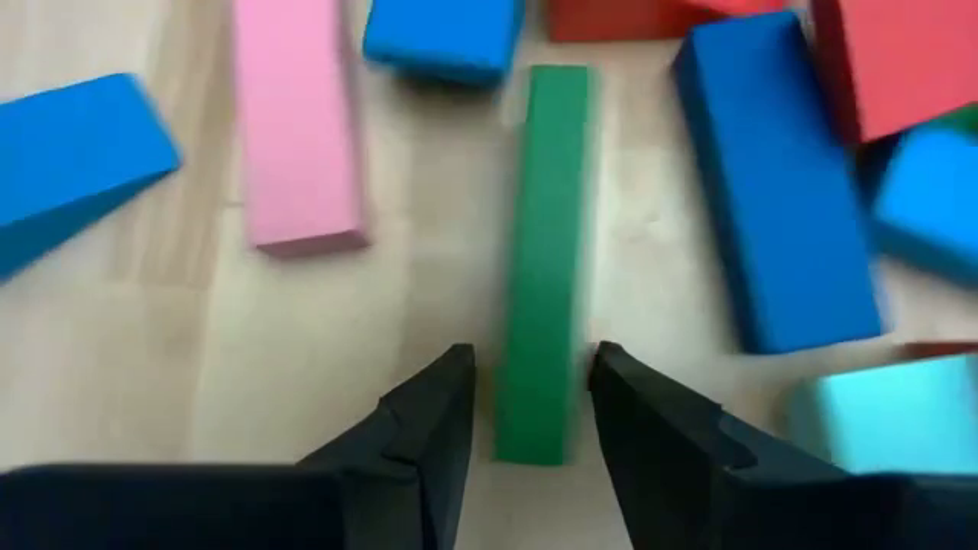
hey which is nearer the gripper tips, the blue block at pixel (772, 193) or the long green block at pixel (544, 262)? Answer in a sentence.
Of the long green block at pixel (544, 262) and the blue block at pixel (772, 193), the fingertips are closer to the long green block.

